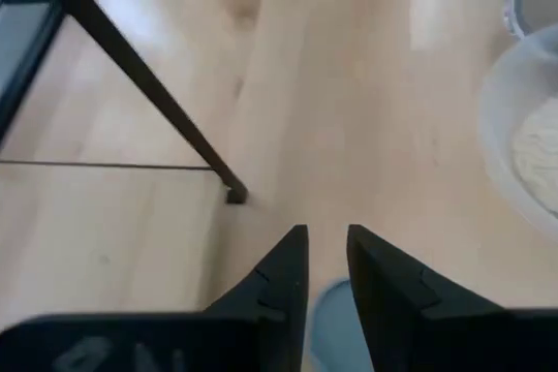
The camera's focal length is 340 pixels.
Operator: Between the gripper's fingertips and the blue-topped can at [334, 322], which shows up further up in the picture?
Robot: the gripper's fingertips
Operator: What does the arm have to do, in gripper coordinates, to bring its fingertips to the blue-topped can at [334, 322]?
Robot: right 0.011m, down 0.100m and forward 0.071m
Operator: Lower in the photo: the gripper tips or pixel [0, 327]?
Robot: pixel [0, 327]
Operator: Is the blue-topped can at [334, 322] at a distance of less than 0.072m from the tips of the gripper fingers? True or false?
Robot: false
